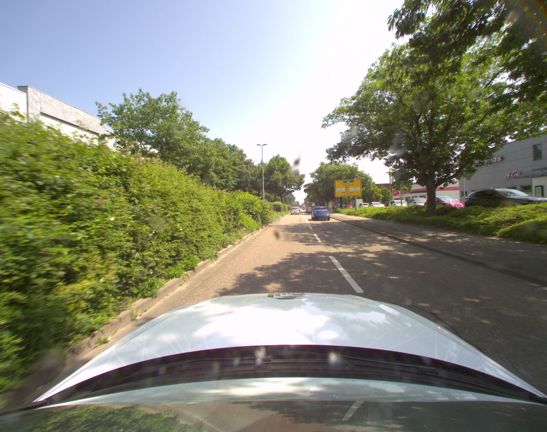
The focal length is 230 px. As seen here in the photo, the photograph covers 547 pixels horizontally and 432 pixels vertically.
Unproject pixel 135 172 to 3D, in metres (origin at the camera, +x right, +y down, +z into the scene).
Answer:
(-2.34, -0.74, 3.99)

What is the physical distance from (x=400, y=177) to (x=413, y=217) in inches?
169

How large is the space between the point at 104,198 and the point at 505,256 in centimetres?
884

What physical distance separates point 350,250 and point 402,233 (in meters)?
4.82

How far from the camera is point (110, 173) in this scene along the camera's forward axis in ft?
11.7

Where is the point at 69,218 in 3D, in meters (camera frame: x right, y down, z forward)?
(-2.27, 0.02, 2.66)

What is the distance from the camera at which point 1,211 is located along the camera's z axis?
2.10 m

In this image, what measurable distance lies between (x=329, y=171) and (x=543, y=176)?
2795 centimetres

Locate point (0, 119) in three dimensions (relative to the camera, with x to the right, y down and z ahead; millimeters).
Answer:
(-3374, -1188, 2932)

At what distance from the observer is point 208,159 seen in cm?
2765

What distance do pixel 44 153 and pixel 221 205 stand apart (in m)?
6.45

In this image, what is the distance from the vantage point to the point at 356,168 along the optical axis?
4302 cm

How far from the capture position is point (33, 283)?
7.10 ft

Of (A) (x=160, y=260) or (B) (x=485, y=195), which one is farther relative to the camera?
(B) (x=485, y=195)

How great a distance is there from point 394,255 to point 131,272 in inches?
266

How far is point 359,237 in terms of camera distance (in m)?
11.3

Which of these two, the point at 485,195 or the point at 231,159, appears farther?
the point at 231,159

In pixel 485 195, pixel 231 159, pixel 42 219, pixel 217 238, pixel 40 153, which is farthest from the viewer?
pixel 231 159

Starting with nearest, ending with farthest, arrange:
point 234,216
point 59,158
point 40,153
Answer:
point 40,153 < point 59,158 < point 234,216

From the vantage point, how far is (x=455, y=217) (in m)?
11.7

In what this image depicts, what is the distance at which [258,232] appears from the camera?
14217mm

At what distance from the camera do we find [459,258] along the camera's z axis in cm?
634

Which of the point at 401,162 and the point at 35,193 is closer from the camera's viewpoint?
the point at 35,193
